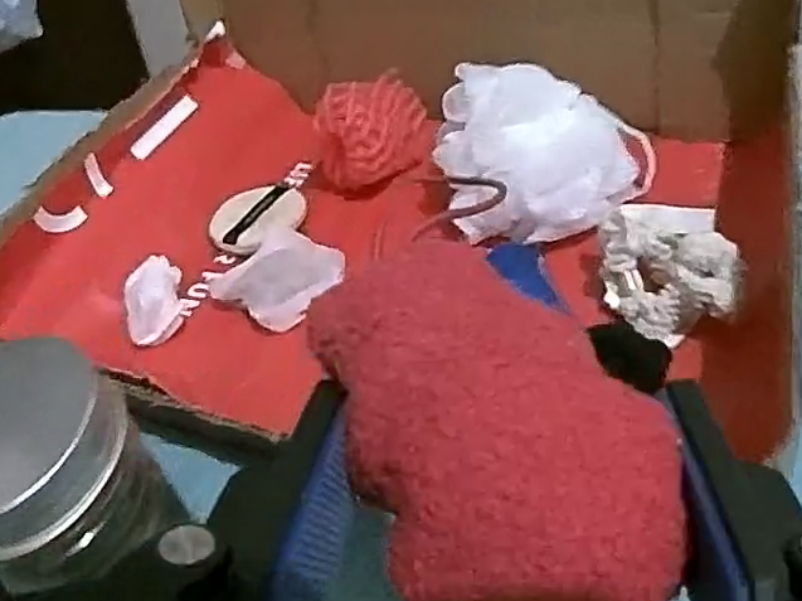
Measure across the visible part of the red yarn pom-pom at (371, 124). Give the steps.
Physical size ≈ 5.2 cm
Opposite edges: (365, 82), (380, 182)
Apparent size = √((380 − 365)² + (182 − 82)²) = 101 px
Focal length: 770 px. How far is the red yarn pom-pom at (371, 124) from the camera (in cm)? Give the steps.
Distance from the camera = focal length × physical size ÷ apparent size = 770 × 5.2 ÷ 101 = 39.6 cm
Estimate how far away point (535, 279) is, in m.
0.322
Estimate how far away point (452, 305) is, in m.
0.109
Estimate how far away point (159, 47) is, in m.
1.588
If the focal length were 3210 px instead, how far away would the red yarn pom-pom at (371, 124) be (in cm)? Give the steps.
Distance from the camera = focal length × physical size ÷ apparent size = 3210 × 5.2 ÷ 101 = 165.3 cm
